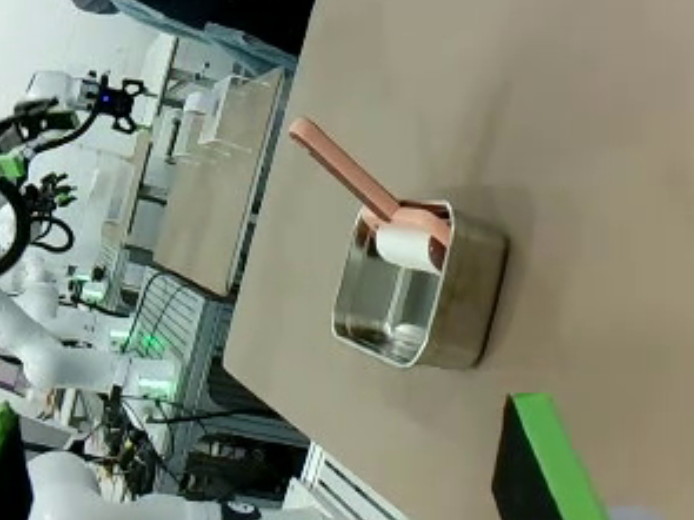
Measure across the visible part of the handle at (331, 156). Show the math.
Real span ≈ 10.7 cm
Edge pixels: (293, 122), (394, 213)
Span in pixels = √((394 - 293)² + (213 - 122)²) = 136 px
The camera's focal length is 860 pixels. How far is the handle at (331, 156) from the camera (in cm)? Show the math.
Depth = focal length × real span / span in pixels = 860 × 10.7 / 136 = 67.7 cm
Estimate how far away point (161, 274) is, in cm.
278.6
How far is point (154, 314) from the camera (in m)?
2.645
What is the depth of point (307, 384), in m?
0.905
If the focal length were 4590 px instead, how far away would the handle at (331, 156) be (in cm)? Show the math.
Depth = focal length × real span / span in pixels = 4590 × 10.7 / 136 = 361.1 cm
